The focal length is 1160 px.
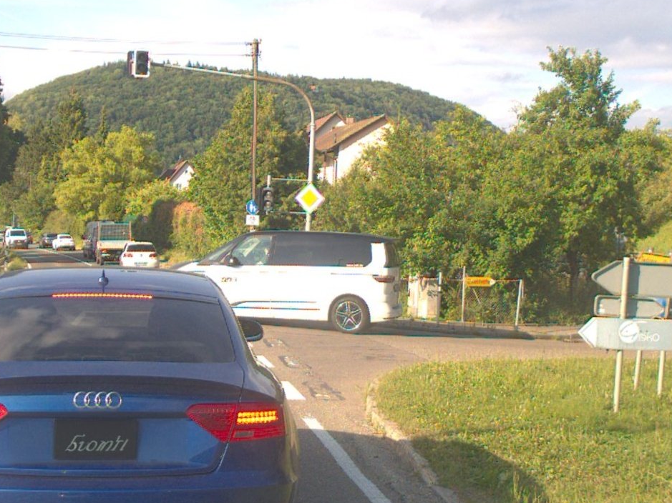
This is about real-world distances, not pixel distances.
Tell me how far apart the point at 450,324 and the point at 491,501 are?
18870 millimetres

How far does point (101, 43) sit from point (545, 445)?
4212cm

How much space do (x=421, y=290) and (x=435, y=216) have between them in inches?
72.9

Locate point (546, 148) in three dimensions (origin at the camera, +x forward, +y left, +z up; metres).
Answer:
(28.48, -5.01, 2.36)

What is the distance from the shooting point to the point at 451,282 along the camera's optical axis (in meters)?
28.3

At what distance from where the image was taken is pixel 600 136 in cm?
2936

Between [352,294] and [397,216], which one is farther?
[397,216]

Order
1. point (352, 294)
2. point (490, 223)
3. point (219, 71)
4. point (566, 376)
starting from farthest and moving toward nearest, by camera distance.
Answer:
point (219, 71) > point (490, 223) > point (352, 294) > point (566, 376)

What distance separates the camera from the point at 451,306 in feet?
93.1

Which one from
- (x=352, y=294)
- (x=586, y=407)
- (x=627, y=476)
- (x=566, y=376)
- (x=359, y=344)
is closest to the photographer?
(x=627, y=476)

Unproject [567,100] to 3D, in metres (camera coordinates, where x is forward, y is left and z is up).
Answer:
(29.78, -5.77, 3.61)

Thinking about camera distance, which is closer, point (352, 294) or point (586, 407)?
point (586, 407)

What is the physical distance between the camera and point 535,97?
30.0 meters

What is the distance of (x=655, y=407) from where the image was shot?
40.3 feet

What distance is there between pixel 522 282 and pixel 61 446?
24.6m

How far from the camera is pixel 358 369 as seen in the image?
15.2 metres

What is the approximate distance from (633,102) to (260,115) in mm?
26172

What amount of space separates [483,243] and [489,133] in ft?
9.13

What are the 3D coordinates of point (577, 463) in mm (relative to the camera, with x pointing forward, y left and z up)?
(8411, -1688, -1427)

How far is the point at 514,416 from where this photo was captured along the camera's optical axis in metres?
10.2

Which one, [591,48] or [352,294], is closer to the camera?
[352,294]

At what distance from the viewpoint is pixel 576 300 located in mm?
29466

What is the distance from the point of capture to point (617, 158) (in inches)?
1110
